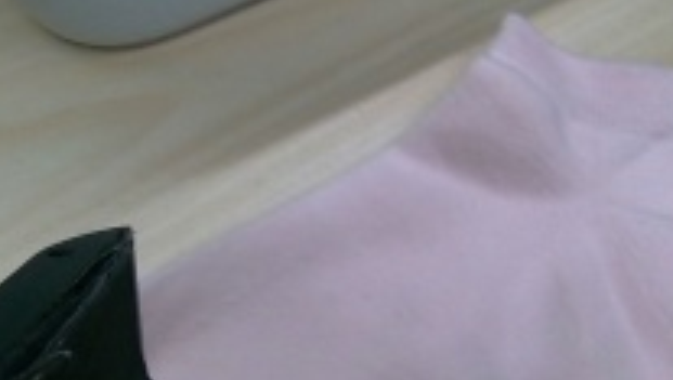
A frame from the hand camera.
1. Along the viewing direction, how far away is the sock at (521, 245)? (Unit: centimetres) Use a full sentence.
The range from the camera to the sock at (521, 245) is 16.3 centimetres.
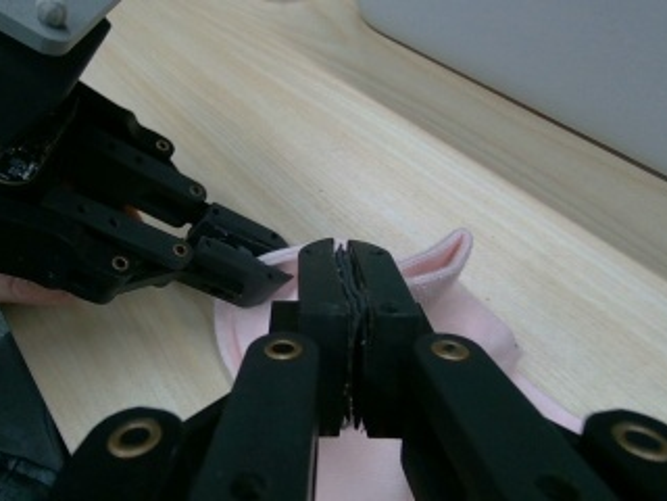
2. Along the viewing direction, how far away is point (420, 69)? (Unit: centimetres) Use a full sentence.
The range from the camera to point (420, 69) is 25.4 centimetres.
